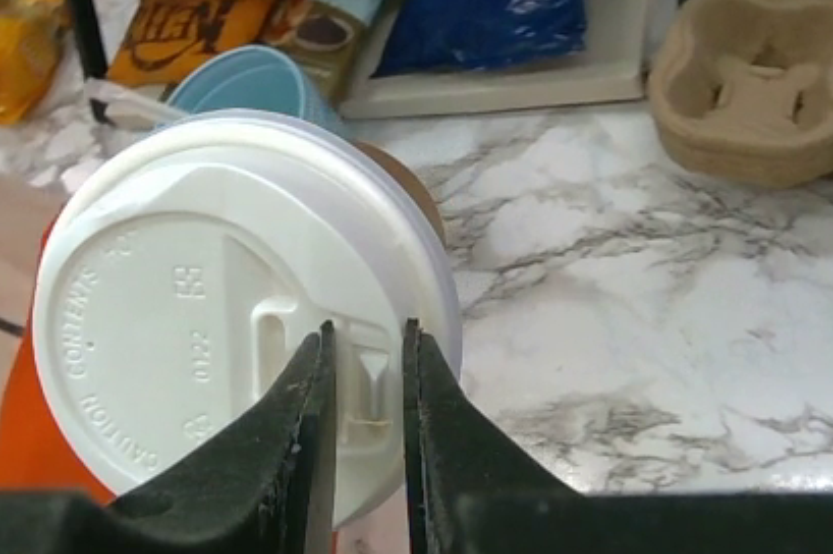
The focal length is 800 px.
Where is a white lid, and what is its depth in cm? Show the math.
Pixel: (241, 229)
Edge pixels: (37, 280), (458, 342)
Size in pixels = √((458 − 37)² + (342 − 280)²) = 426 px
Real size ≈ 8.4 cm
Distance from the camera = focal length × real size ÷ size in pixels = 800 × 8.4 ÷ 426 = 15.8 cm
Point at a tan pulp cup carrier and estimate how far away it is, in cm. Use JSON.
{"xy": [783, 86], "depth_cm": 46.2}
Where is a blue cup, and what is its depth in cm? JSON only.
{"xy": [253, 76], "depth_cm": 50.4}
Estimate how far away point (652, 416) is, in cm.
45.7
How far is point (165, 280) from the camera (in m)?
0.152
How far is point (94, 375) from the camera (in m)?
0.161
